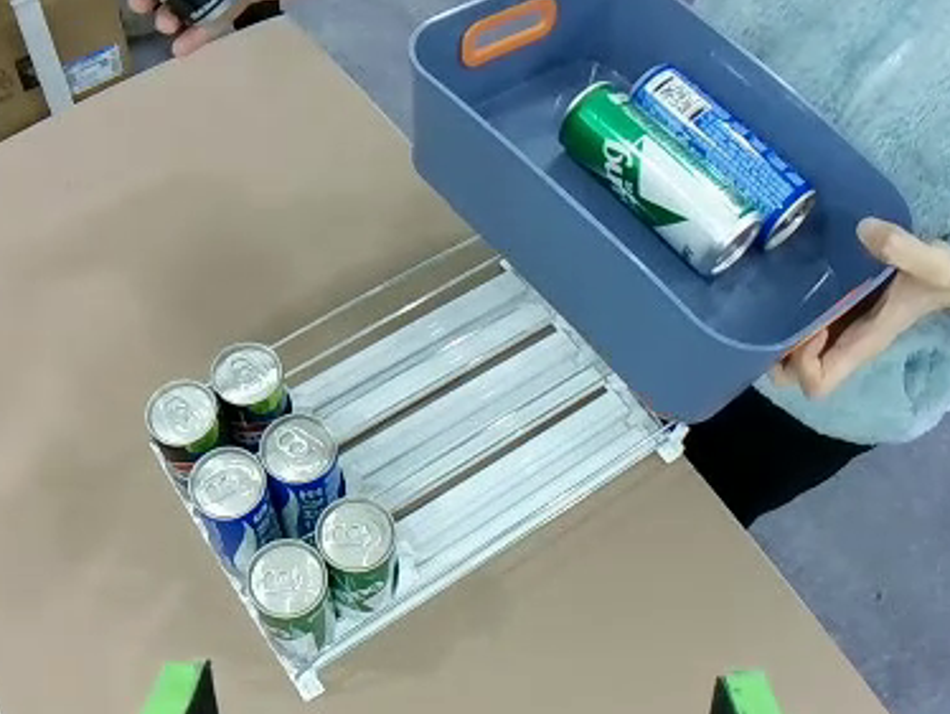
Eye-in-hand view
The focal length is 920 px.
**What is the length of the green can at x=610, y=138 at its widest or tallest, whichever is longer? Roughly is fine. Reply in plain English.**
Roughly 14 cm at its longest.

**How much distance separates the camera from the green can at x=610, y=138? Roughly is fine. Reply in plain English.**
53 cm, roughly.

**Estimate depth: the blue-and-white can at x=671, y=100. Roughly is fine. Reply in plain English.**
54 cm from the camera.

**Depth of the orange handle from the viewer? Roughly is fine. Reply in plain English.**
Roughly 55 cm from the viewpoint.

